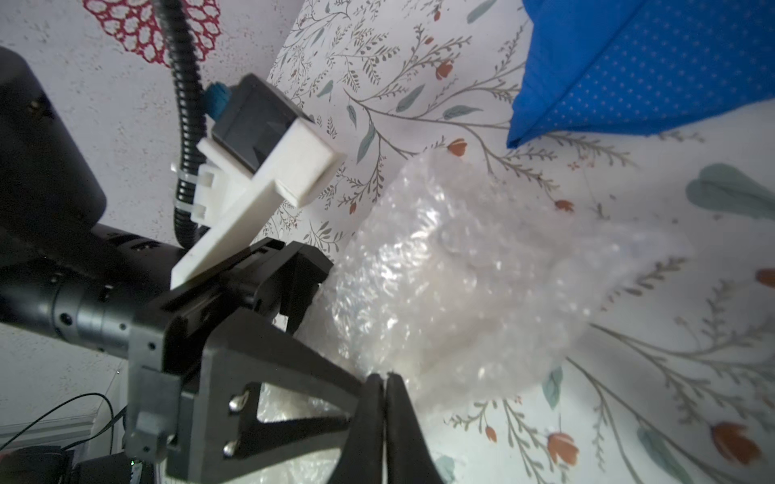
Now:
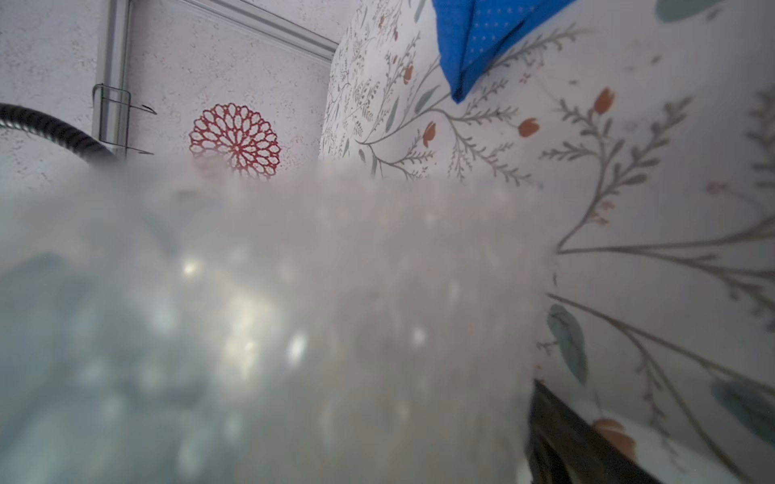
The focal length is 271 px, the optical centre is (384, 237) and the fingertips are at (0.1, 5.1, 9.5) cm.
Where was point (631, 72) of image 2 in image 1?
[656, 219]
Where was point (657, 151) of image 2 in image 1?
[654, 281]
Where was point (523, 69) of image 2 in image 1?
[574, 158]
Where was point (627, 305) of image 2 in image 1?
[603, 369]
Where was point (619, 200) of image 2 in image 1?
[618, 299]
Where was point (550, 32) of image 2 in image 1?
[607, 144]
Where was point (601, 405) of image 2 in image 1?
[561, 424]
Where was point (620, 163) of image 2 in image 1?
[627, 276]
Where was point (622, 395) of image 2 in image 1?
[579, 421]
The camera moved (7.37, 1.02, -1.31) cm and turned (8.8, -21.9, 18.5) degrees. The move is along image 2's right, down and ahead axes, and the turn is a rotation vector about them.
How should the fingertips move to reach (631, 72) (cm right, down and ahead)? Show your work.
Same point in image 1: (656, 219)
Lens distortion: small
Corrected for the turn = (656, 219) rotated by (-8.8, 21.9, -18.5) degrees = (960, 92)
Parallax in x = 960 - 631 = 329 px
Pixels from centre = 960 - 384 = 576 px
Depth = (focal length * move right - pixels from centre * move ahead) / parallax = (271 * 7.37 - 576 * (-1.31)) / 329 = (1997.27 - (-754.56)) / 329 = 2751.83 / 329 = 8.4 cm
Right of the camera: about 7.7 cm
Down from the camera: about -4.8 cm
Offset = (right, down, depth) - fingertips = (7.7, -4.8, 8.4) - (0.1, 5.1, 9.5) = (7.6, -9.9, -1.1) cm
If I closed now, would that point be between the fingertips? no
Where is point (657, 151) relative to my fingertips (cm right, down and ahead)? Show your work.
Same point in image 1: (654, 281)
Lens distortion: small
Corrected for the turn = (654, 281) rotated by (-8.8, 21.9, -18.5) degrees = (1036, 189)
Parallax in x = 1036 - 657 = 379 px
Pixels from centre = 1036 - 384 = 652 px
Depth = (focal length * move right - pixels from centre * move ahead) / parallax = (271 * 7.37 - 652 * (-1.31)) / 379 = (1997.27 - (-854.12)) / 379 = 2851.39 / 379 = 7.5 cm
Right of the camera: about 7.6 cm
Down from the camera: about -2.2 cm
Offset = (right, down, depth) - fingertips = (7.6, -2.2, 7.5) - (0.1, 5.1, 9.5) = (7.5, -7.3, -2.0) cm
If I closed now, would that point be between the fingertips? no
